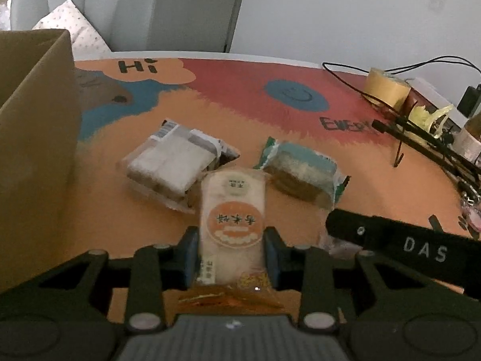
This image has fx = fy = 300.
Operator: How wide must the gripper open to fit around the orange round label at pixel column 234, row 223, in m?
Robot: Around 0.03 m
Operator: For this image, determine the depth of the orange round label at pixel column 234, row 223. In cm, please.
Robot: Around 14 cm
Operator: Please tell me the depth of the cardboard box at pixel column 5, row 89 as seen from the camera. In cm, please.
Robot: Around 17 cm
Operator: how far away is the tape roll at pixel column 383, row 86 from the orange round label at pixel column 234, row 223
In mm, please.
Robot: Around 415 mm
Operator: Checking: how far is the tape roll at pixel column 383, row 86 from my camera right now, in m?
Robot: Around 0.44 m
